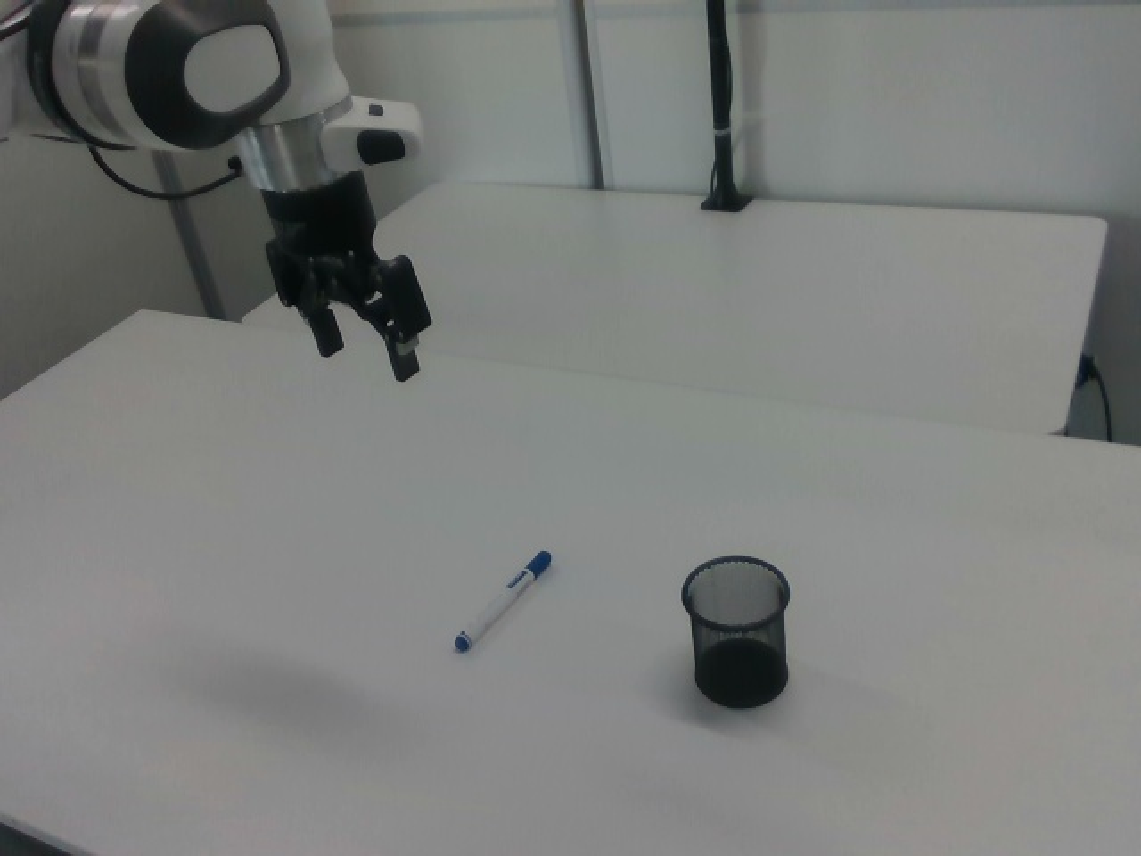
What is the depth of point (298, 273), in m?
0.885
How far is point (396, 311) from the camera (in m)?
0.803
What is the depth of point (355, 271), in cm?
81.1
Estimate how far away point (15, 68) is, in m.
0.678
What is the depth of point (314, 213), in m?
0.776
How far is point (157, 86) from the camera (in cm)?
63.5
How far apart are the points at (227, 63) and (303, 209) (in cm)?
13.5
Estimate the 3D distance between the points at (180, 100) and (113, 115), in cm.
4.8
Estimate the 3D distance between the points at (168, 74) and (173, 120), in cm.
2.7
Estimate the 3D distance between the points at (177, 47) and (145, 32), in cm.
1.9
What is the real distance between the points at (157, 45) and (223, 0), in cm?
5.7
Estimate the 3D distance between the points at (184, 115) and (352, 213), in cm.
16.1
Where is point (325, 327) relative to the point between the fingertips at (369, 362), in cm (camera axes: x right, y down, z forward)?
-3.9, -3.0, 1.0
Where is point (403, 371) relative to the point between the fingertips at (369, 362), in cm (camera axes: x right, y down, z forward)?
3.4, 0.9, -3.7
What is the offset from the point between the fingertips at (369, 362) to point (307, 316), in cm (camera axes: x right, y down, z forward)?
-5.1, -3.8, -0.3
